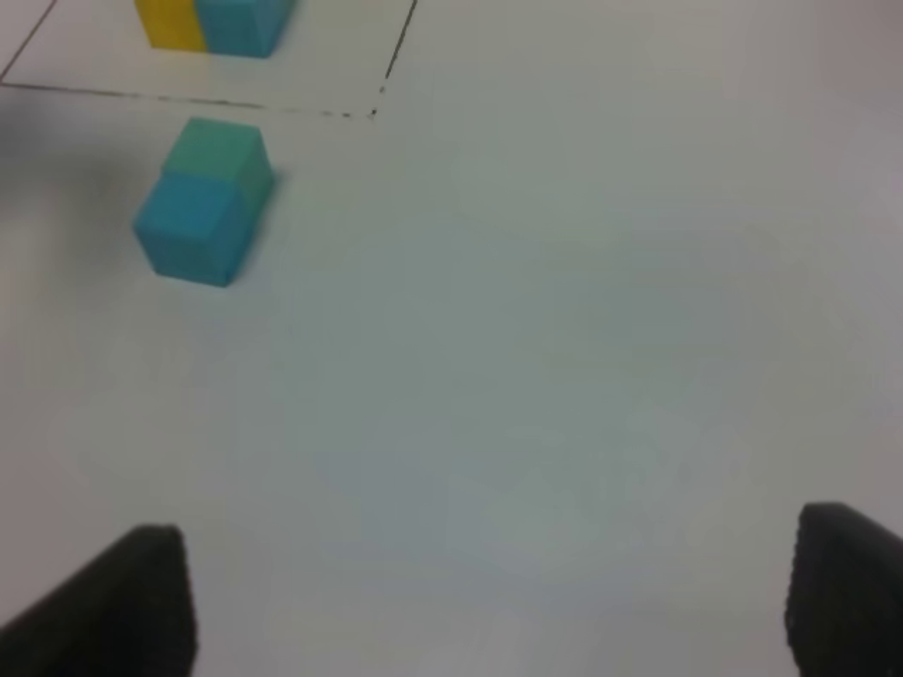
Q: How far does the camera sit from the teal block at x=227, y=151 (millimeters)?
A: 432 millimeters
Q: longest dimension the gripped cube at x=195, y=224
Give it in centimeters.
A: 8.5 centimeters
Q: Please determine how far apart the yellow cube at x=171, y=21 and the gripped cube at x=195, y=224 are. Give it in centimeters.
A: 18.2 centimeters
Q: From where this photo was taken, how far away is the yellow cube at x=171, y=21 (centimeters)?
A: 51.9 centimeters
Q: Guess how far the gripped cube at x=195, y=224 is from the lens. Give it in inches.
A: 16.0 inches
